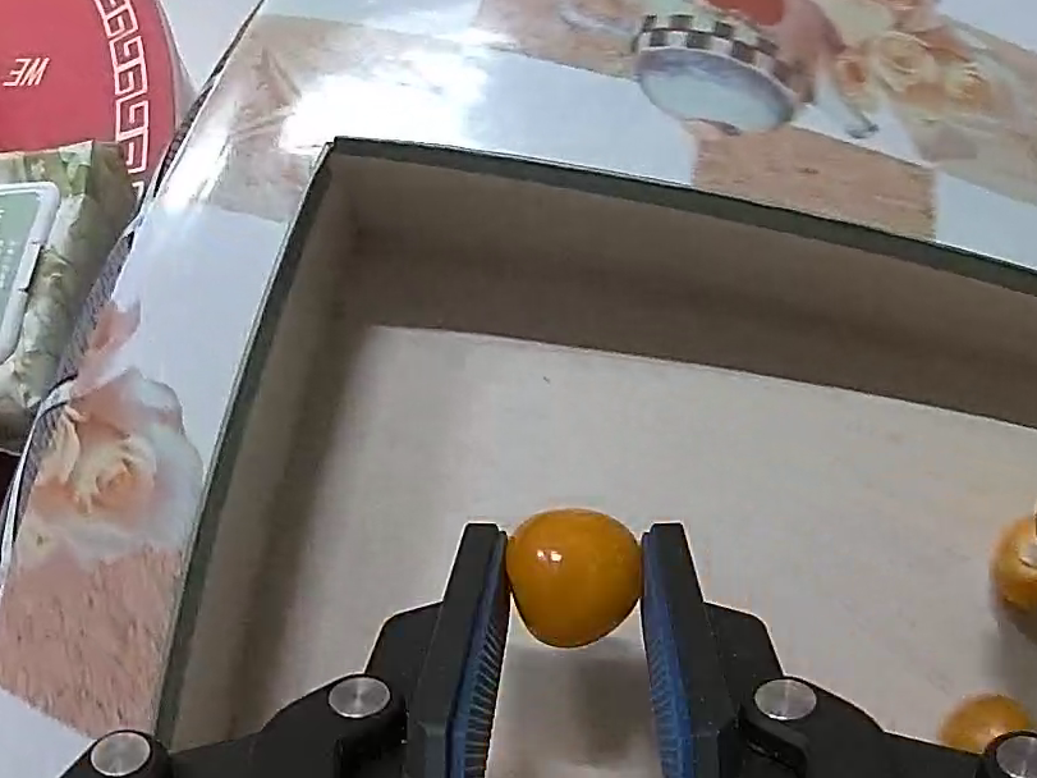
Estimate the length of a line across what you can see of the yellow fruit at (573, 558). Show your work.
True size: about 2.1 cm
Opposite edges: (573, 509), (573, 646)
Apparent size = 646 - 509 = 137 px
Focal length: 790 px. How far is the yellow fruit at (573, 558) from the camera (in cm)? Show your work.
Distance from the camera = focal length * true size / apparent size = 790 * 2.1 / 137 = 12.1 cm
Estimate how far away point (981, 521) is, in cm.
16.2
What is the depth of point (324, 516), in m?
0.153
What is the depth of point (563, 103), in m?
0.196
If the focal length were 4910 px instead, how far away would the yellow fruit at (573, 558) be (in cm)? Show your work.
Distance from the camera = focal length * true size / apparent size = 4910 * 2.1 / 137 = 75.3 cm
